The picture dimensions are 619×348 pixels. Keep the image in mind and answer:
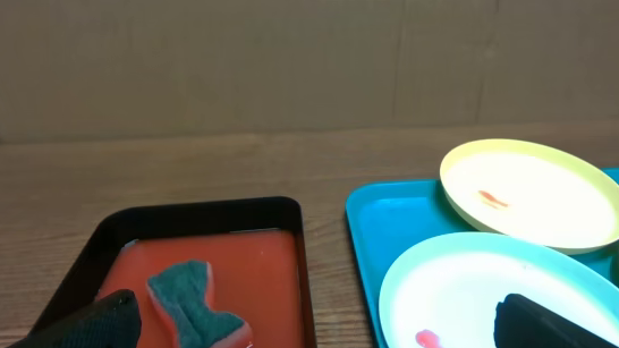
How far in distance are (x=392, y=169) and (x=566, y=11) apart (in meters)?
0.371

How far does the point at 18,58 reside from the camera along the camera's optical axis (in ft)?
1.826

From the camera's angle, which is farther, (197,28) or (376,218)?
(197,28)

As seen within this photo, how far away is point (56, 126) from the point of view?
60.7 cm

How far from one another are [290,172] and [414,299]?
0.253 meters

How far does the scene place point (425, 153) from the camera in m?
0.530

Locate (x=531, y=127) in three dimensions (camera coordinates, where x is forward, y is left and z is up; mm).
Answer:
(598, -367, 77)

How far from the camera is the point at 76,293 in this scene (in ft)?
0.931

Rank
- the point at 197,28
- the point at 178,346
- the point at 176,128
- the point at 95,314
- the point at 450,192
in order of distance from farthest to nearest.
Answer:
the point at 176,128, the point at 197,28, the point at 450,192, the point at 178,346, the point at 95,314

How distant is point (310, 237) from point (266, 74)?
307mm

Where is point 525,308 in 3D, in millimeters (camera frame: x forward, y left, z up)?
(82, -49, -31)

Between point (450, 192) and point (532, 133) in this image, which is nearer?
point (450, 192)

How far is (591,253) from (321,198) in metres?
0.272

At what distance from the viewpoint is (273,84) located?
1.927 ft

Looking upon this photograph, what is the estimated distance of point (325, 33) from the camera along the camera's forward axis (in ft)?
1.817

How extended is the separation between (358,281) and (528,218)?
0.644ft

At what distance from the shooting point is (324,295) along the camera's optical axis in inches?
12.18

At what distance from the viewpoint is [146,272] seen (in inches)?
13.11

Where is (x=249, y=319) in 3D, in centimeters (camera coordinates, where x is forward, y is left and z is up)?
(28.6, 4.6, -11.3)

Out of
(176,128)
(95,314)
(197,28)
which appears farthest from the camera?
(176,128)

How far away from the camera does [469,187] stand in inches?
16.12

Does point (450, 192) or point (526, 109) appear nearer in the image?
point (450, 192)

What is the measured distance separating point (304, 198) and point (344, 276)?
0.431 ft
